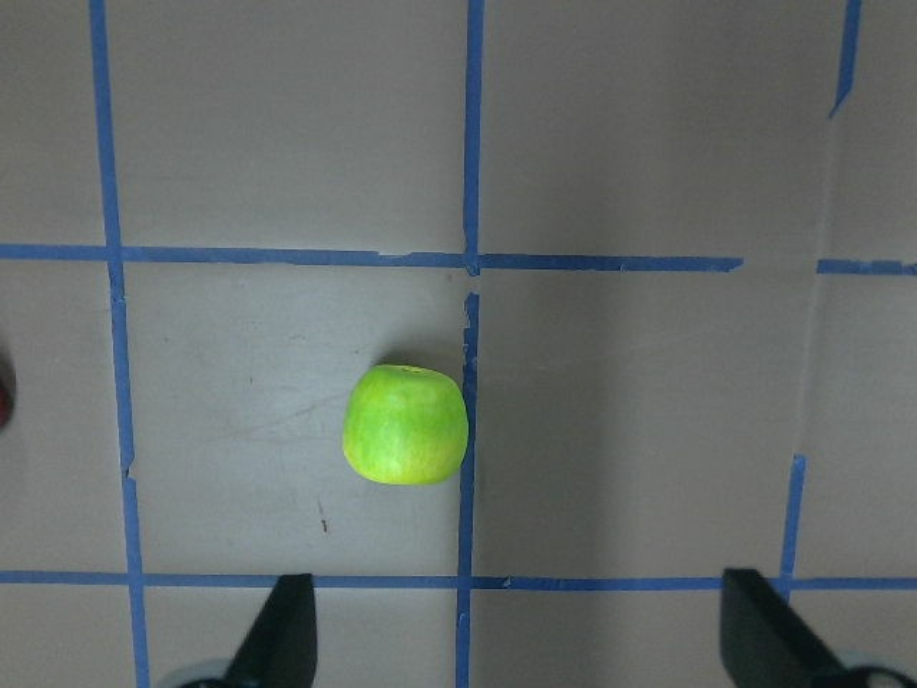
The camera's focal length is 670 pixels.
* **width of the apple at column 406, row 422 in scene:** 79 mm.
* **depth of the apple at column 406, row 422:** 413 mm.
